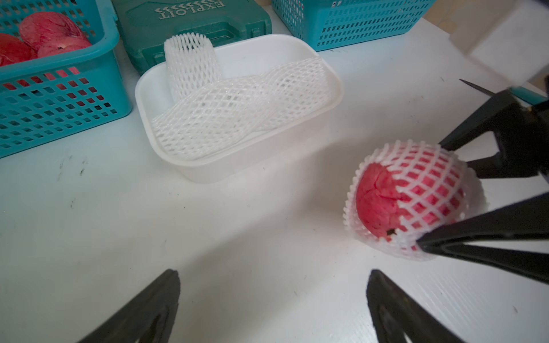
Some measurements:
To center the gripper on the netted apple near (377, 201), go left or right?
right
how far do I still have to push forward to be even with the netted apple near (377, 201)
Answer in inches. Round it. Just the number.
3
